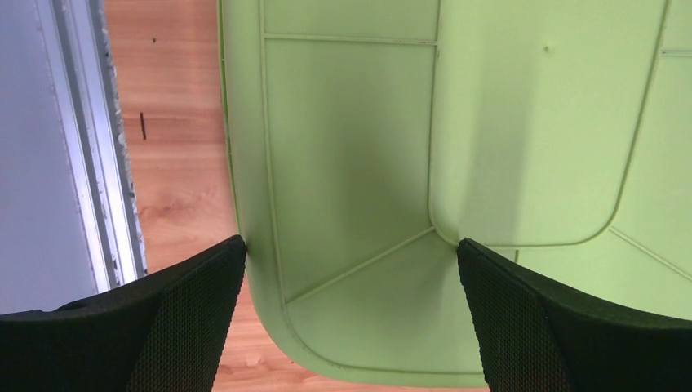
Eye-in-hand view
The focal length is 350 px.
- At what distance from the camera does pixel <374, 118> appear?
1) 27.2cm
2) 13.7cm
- 2)
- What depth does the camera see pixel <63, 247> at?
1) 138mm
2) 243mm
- 2)
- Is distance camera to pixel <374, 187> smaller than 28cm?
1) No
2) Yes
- 2)
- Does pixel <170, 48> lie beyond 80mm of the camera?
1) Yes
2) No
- 1)
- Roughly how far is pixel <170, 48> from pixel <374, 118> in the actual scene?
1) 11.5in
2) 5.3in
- 2)
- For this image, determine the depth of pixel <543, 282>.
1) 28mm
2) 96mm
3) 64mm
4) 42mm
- 2)
